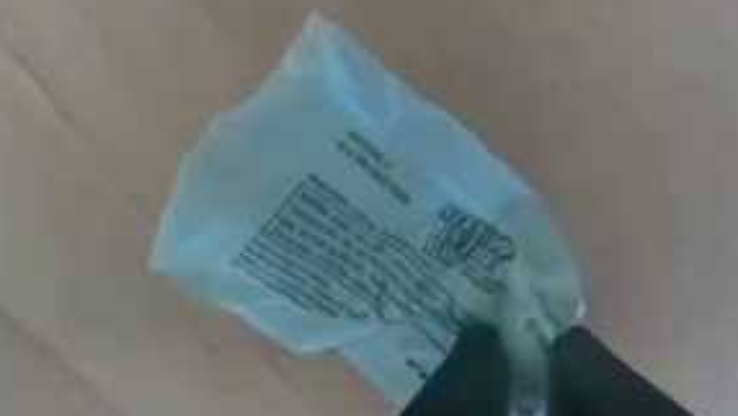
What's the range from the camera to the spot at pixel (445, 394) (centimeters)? Depth: 8.2 centimeters.
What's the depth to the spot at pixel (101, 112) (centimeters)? 9.0 centimeters from the camera.
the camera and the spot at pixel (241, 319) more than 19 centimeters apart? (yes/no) no
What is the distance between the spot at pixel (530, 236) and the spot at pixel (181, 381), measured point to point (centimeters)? approx 4.4 centimeters
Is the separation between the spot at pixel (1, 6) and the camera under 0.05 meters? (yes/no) no
